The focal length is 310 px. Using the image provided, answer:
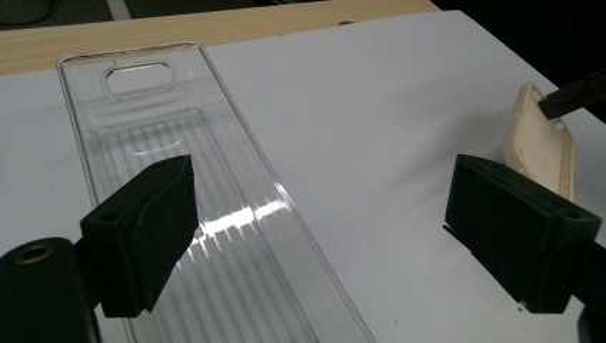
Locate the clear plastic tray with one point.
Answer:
[223,195]

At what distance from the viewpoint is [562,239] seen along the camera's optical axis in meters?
0.062

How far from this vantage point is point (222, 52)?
35.8 cm

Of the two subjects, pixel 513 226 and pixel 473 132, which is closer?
pixel 513 226

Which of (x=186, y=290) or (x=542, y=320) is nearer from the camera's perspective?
(x=186, y=290)

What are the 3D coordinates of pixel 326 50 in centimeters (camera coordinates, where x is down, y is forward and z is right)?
(-15.9, 40.7, 3.3)

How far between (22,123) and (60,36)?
14.5cm

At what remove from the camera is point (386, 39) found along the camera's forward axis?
45.9 centimetres

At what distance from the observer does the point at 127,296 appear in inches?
2.63

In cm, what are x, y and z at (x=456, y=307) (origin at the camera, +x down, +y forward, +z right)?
(11.2, 25.0, 12.7)

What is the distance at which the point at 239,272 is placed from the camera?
0.744 feet

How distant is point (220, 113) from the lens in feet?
1.005

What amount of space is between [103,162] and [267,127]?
14.5 centimetres

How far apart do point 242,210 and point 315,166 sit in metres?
0.084

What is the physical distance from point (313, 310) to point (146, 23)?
386 millimetres

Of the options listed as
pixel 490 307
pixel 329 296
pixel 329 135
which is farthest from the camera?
pixel 329 135

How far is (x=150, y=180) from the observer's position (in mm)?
82

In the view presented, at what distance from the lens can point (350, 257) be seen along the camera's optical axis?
0.832 feet
